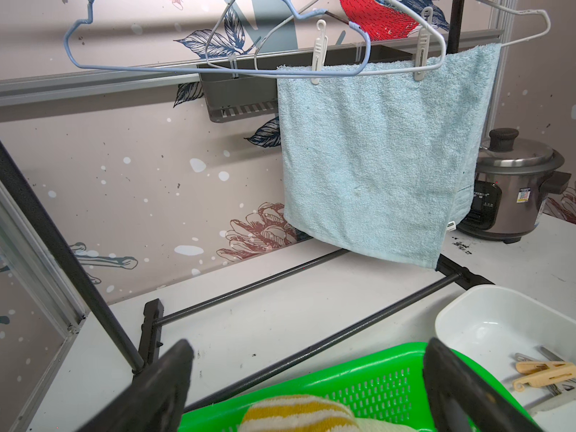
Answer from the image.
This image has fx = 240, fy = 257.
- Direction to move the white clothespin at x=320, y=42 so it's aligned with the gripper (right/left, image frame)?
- Left
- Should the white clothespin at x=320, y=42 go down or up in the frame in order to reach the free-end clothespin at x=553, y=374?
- Down
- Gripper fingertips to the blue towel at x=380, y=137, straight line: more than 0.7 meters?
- Nope
